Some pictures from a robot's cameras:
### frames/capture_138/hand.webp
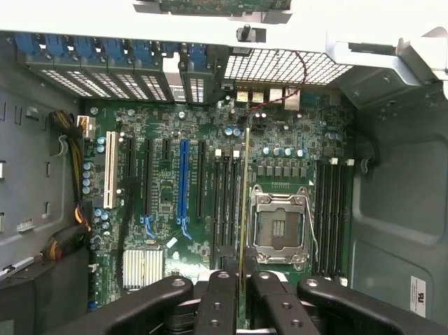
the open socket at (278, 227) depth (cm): 33.2
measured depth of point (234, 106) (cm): 32.9
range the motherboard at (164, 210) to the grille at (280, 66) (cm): 20.0
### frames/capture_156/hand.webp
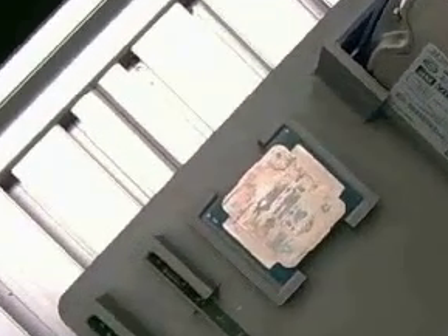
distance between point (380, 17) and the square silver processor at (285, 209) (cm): 9.0
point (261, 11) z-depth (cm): 29.4
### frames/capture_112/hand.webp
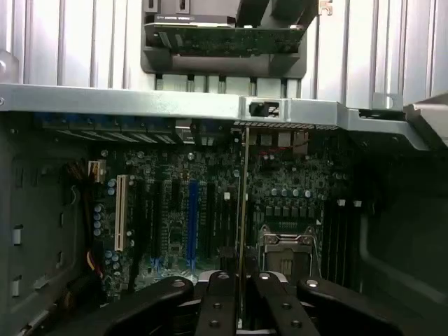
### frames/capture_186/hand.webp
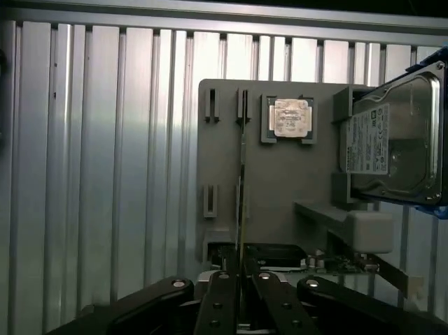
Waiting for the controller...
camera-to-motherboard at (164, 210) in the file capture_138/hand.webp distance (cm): 32.5
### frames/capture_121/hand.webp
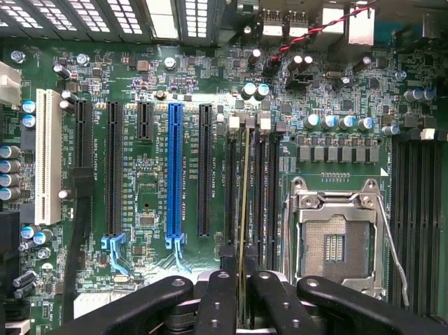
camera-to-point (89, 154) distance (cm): 18.5
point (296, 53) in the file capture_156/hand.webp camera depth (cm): 28.5
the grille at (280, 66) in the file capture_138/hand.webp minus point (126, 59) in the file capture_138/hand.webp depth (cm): 3.9
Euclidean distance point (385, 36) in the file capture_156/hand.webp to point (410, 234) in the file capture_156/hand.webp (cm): 9.8
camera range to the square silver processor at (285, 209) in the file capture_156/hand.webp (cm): 26.2
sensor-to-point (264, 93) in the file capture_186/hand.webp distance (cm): 31.3
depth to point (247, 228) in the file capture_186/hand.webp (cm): 32.3
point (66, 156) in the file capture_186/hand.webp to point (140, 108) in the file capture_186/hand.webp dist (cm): 10.3
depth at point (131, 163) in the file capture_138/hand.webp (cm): 31.6
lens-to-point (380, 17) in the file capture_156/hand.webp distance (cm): 21.1
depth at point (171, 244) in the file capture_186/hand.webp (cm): 32.7
